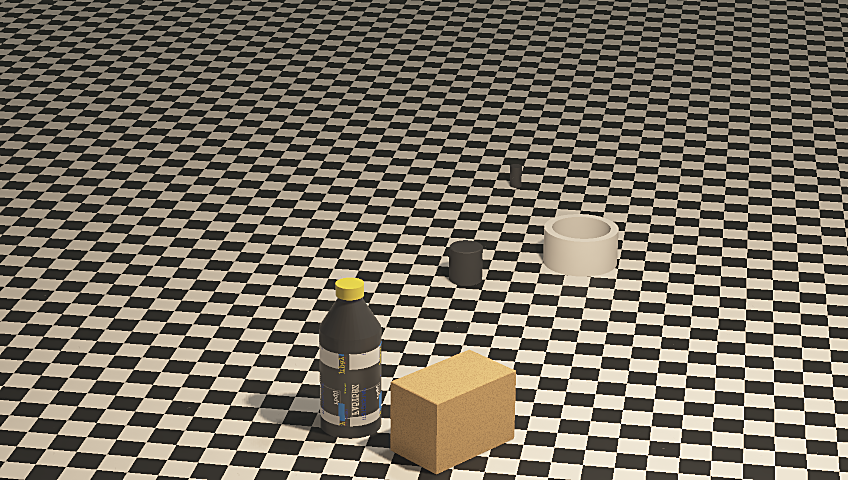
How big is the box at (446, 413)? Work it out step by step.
True size ~ 14.2 cm
Edges: (390, 437), (515, 385)
Size in the image = sqrt((515 - 390)**2 + (437 - 385)**2) = 135 px
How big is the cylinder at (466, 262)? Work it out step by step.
True size ~ 5.7 cm
Edges: (466, 240), (466, 285)
Size in the image = 285 - 240 = 45 px
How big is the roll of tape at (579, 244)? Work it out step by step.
True size ~ 9.3 cm
Edges: (544, 243), (617, 246)
Size in the image = sqrt((617 - 544)**2 + (246 - 243)**2) = 73 px
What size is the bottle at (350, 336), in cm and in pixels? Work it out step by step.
True size ~ 17.4 cm
Edges: (350, 278), (350, 438)
Size in the image = 438 - 278 = 160 px
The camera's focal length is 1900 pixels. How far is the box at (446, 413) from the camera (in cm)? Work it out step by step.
Distance from the camera = focal length * true size / size in the image = 1900 * 14.2 / 135 = 199.9 cm
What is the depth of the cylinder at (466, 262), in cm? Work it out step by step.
Distance from the camera = focal length * true size / size in the image = 1900 * 5.7 / 45 = 240.7 cm
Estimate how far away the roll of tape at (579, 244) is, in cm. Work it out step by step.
Distance from the camera = focal length * true size / size in the image = 1900 * 9.3 / 73 = 242.1 cm
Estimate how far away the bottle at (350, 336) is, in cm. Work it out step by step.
Distance from the camera = focal length * true size / size in the image = 1900 * 17.4 / 160 = 206.6 cm
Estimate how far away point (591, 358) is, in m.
2.205
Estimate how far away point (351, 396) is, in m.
2.001
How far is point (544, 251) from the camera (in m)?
2.458
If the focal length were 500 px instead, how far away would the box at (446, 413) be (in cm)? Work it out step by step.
Distance from the camera = focal length * true size / size in the image = 500 * 14.2 / 135 = 52.6 cm
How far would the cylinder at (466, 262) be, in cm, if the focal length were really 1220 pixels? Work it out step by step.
Distance from the camera = focal length * true size / size in the image = 1220 * 5.7 / 45 = 154.5 cm
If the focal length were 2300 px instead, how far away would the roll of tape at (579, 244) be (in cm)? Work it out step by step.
Distance from the camera = focal length * true size / size in the image = 2300 * 9.3 / 73 = 293.0 cm
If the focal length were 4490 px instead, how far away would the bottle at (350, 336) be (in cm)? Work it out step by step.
Distance from the camera = focal length * true size / size in the image = 4490 * 17.4 / 160 = 488.3 cm
